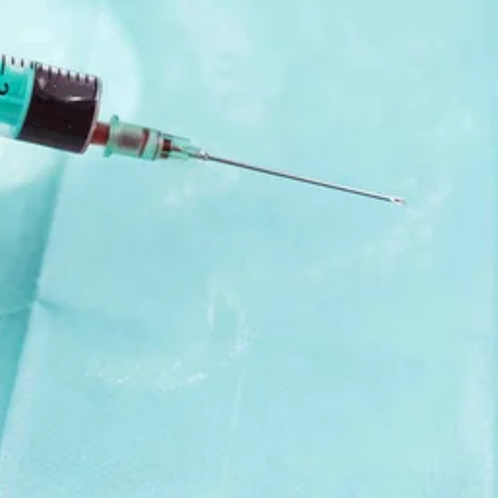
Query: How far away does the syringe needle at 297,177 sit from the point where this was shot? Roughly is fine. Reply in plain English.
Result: From the lens, the syringe needle at 297,177 is about 33 centimeters away.
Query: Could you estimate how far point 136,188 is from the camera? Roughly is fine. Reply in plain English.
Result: Seen from the camera, point 136,188 lies at a depth of 35 centimeters.
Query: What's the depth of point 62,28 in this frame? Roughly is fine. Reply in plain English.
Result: The depth at point 62,28 is 37 centimeters.
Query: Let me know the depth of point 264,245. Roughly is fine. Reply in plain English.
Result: Point 264,245 lies at roughly 34 centimeters from the camera.
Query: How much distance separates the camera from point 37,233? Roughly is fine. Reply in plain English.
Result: Point 37,233 has a depth from the camera of 34 centimeters.
